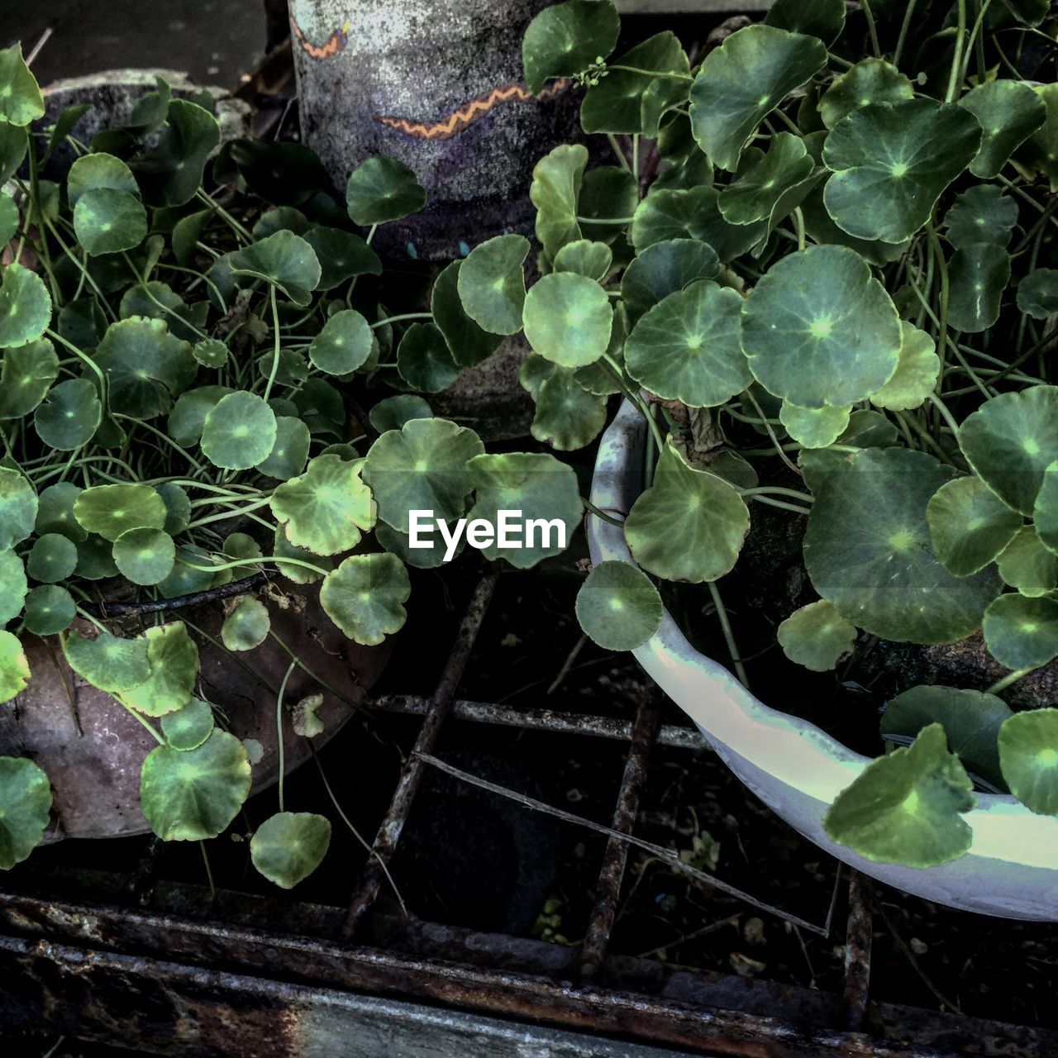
(1) How wide does the hand have to open to take the round leaf at [888, 549]? Reply in plain English.
Solution: 7.8 cm, roughly.
(2) If you stretched a string from the rusty rebar at [421, 746] straight to the round leaf at [888, 549], how long would it be? Reply in plain English.
Solution: 27.7 cm
